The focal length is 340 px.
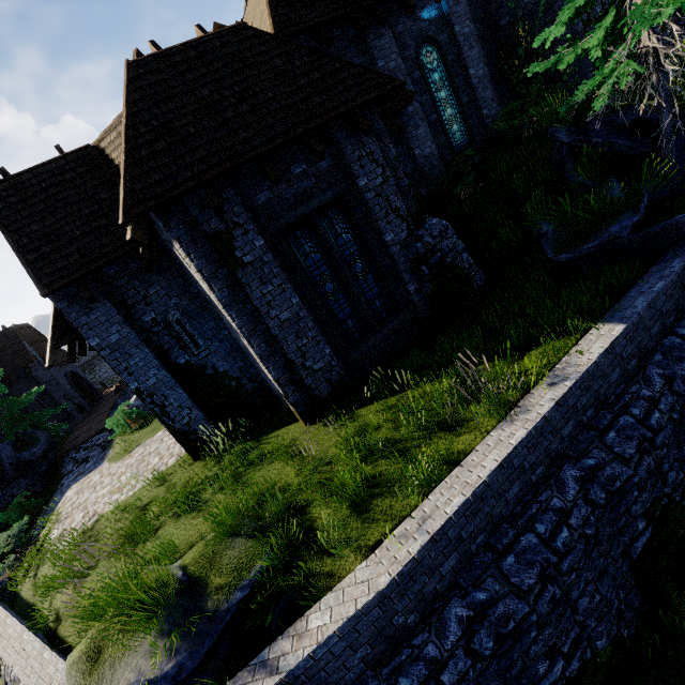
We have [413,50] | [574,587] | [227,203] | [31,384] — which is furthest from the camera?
[31,384]

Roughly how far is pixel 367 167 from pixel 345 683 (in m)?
9.68

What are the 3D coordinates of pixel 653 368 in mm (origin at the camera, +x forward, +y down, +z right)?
(6492, 497, 5894)

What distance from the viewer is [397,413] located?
7.36 meters

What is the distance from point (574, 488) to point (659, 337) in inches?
150

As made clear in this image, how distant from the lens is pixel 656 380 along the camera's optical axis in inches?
249

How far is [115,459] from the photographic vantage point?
48.7 ft

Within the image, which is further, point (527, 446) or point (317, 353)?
point (317, 353)

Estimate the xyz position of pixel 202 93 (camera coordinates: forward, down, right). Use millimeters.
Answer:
(7496, -5446, -3057)

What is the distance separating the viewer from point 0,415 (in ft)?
62.6

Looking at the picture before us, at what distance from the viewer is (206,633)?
4734 mm

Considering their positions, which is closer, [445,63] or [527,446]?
[527,446]

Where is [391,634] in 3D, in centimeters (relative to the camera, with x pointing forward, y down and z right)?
(467, 398, 66)

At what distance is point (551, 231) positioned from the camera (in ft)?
28.0

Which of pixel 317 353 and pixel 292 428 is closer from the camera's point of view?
pixel 317 353

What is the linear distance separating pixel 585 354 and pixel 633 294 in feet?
6.66

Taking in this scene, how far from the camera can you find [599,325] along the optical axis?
6617 millimetres

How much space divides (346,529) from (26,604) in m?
12.0

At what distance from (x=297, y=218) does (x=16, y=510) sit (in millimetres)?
19761

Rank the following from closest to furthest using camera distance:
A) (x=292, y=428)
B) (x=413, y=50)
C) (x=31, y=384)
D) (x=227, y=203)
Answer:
(x=227, y=203) → (x=292, y=428) → (x=413, y=50) → (x=31, y=384)

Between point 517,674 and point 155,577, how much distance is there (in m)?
5.60

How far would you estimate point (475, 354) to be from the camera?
7.71 meters

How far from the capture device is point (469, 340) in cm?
793
